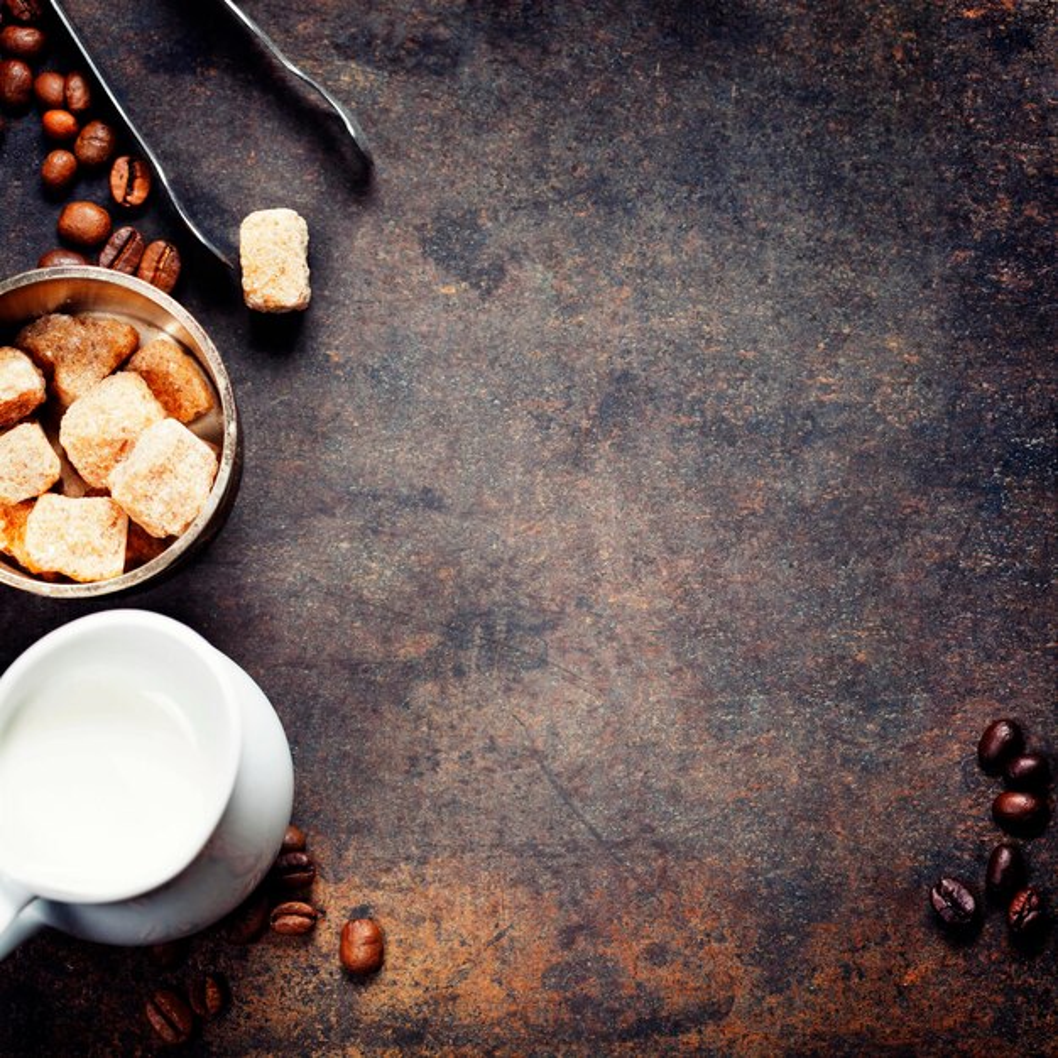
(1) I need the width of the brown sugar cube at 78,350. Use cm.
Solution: 1.6
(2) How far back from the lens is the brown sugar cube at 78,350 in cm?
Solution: 34.4
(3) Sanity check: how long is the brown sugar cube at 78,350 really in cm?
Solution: 2.4
